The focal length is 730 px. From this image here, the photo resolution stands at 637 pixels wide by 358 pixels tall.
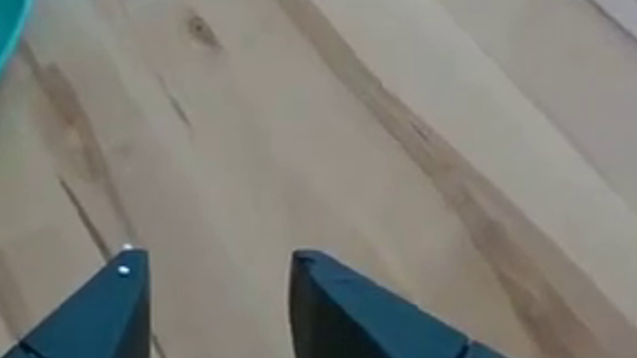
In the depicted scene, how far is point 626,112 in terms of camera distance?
31.6cm

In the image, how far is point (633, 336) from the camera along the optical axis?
0.912 feet

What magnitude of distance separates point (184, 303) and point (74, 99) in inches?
3.90

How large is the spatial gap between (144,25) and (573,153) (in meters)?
0.181

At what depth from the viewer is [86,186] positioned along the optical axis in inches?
10.88

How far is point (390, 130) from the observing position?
30.2 cm

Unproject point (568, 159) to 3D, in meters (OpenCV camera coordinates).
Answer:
(0.093, -0.007, 0.304)

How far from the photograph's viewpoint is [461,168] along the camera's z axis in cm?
29.8

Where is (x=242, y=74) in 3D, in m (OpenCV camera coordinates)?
(-0.032, -0.044, 0.305)

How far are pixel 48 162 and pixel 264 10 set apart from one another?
0.378 feet

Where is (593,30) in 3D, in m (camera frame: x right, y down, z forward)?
(0.112, -0.062, 0.332)

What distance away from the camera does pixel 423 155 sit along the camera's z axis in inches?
11.75

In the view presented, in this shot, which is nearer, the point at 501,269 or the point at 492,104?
the point at 501,269

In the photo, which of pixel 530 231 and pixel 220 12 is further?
pixel 220 12

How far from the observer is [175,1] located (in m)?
0.318

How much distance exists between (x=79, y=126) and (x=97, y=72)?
0.088 feet

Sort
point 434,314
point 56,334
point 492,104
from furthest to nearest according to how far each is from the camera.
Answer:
point 492,104, point 434,314, point 56,334

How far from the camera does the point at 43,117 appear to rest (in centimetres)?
28.7

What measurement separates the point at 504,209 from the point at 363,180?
52mm

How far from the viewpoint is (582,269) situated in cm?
28.6

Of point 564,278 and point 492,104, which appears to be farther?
point 492,104

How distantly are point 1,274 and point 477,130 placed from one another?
0.193 metres

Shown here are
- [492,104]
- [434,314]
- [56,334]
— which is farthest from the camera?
[492,104]
